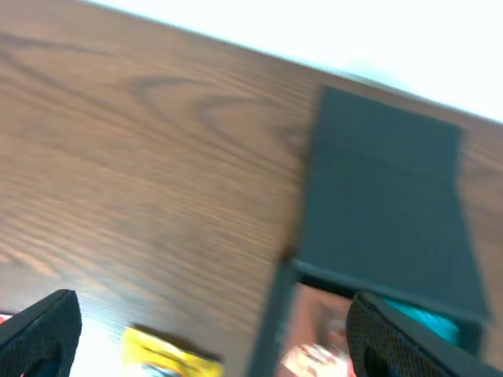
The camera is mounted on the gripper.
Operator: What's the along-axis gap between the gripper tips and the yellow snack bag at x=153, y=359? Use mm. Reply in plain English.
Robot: Along the tool axis, the yellow snack bag at x=153, y=359 sits beyond the tool tip by 173 millimeters.
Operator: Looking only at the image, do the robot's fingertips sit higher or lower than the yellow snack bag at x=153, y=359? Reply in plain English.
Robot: In the image, the robot's fingertips appear higher than the yellow snack bag at x=153, y=359.
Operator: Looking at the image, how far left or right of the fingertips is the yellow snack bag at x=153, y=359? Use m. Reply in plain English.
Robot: The left-right offset of the yellow snack bag at x=153, y=359 with respect to the end effector is 0.061 meters left.
